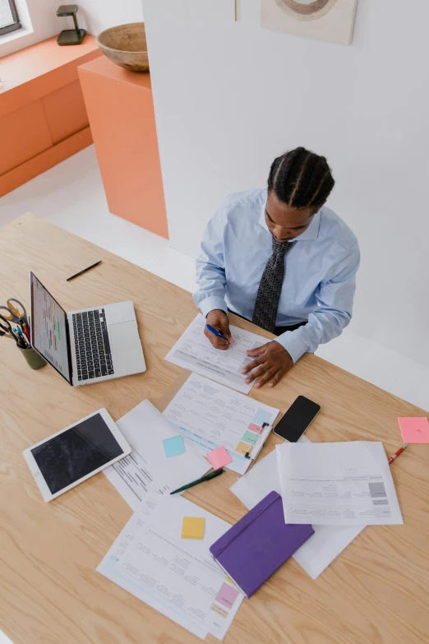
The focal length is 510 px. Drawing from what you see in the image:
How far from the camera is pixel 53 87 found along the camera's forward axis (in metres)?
3.53

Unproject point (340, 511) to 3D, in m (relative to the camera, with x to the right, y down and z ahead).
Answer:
(0.29, 0.43, 1.16)

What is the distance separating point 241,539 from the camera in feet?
3.69

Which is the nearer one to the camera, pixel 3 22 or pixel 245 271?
pixel 245 271

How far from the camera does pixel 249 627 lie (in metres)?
1.01

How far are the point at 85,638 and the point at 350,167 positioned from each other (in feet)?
5.93

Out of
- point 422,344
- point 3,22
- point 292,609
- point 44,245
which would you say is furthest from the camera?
point 3,22

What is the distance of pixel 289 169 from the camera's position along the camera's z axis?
1282mm

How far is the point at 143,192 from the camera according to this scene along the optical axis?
302cm

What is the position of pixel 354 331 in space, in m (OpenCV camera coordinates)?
(0.72, 0.05, 2.59)

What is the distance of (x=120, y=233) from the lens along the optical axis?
321cm

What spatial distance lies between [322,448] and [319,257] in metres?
0.56

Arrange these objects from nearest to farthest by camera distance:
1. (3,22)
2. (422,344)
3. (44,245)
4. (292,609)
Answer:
(292,609) → (44,245) → (422,344) → (3,22)

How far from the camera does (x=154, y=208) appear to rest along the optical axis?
3.05 meters

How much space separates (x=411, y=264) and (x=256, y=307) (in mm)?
867

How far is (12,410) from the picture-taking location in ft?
4.53

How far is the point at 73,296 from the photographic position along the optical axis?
1665 millimetres

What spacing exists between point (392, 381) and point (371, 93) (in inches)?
50.1

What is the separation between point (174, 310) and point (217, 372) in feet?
0.96

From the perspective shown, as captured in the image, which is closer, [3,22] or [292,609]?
[292,609]

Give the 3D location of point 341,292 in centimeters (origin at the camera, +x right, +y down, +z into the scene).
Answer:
(39, -9, 155)

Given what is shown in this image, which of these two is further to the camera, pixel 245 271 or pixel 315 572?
pixel 245 271

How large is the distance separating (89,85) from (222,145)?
3.00ft
